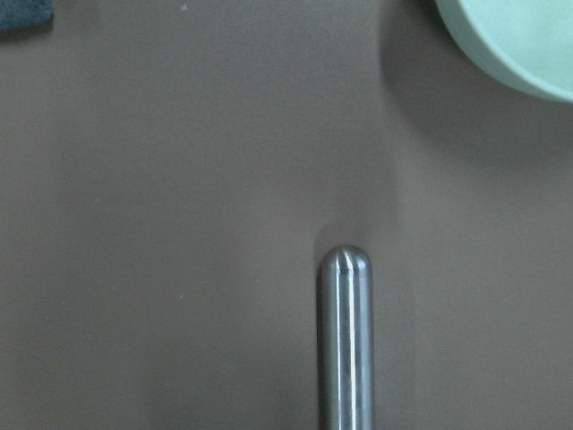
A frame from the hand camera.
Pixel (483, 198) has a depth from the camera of 21.4 cm.
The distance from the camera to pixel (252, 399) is 22.2 cm.
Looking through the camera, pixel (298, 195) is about 20.9 cm away.
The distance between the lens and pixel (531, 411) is 23.1 cm.
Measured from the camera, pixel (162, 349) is 21.7 cm away.
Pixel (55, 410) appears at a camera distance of 21.9 cm.
